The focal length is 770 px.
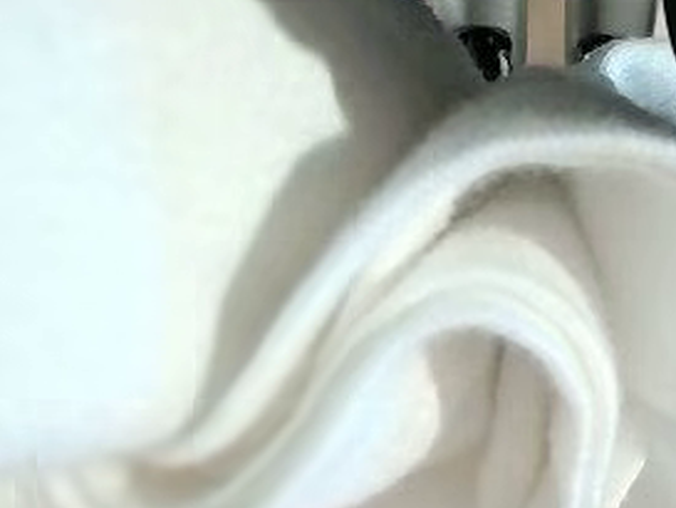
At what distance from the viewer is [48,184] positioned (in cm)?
8.8

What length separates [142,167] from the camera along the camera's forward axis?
9.0 centimetres

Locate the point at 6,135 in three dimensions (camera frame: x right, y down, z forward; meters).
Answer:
(-0.032, -0.012, 0.087)

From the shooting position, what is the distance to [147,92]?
89mm

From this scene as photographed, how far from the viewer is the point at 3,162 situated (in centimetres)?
8.7

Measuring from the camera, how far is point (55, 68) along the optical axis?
0.087 m

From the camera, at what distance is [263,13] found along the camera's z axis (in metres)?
0.089

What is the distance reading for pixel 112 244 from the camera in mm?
90

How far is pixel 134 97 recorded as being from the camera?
0.089m

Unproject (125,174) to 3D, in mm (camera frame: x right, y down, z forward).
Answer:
(-22, -8, 90)

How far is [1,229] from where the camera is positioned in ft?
0.288
